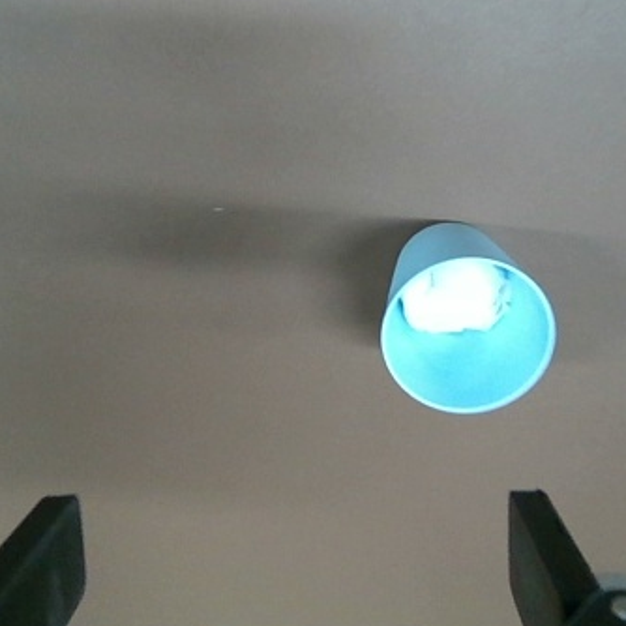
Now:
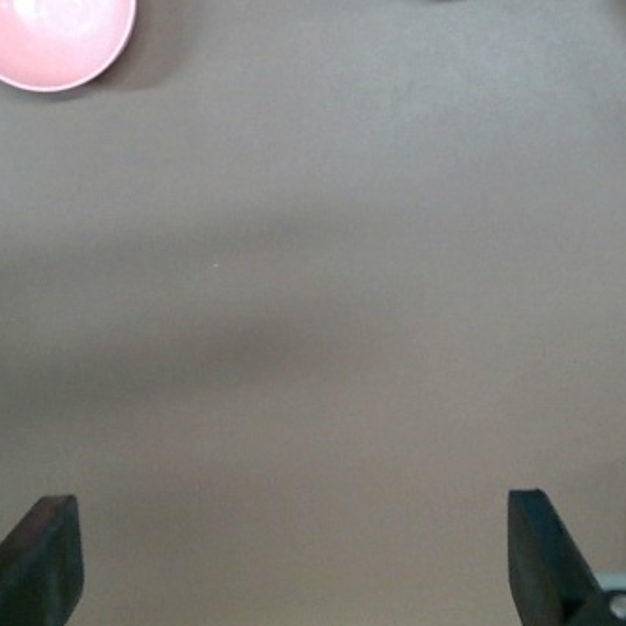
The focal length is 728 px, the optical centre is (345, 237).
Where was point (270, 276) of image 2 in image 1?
[296, 242]
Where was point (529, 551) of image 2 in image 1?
on the gripper
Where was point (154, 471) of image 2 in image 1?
[78, 458]
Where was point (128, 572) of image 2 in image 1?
hidden
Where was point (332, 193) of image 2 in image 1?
[419, 144]
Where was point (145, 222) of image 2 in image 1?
[124, 119]
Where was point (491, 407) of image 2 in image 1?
[554, 477]
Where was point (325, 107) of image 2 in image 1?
[443, 8]
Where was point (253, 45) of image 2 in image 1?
out of view
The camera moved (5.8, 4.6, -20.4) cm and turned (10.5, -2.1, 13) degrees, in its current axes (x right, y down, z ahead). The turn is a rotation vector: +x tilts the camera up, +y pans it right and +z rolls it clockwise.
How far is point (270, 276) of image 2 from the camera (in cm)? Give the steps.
Same point in image 1: (296, 242)
Lens distortion: small
Without the rotation = (296, 242) rotated by (-10.5, 2.1, -13) degrees = (340, 384)
Parallax in y = 384 - 276 = 108 px
Pixels from centre = 384 - 237 = 147 px
Depth = (focal length * move down - pixels from centre * move ahead) / parallax = (728 * 4.6 - 147 * (-20.4)) / 108 = (3348.8 - (-2998.8)) / 108 = 6347.6 / 108 = 58.8 cm
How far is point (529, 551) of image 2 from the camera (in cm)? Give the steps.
Same point in image 1: it moves with the camera, so can't triangulate
Depth by eye ≈ 13.1 cm
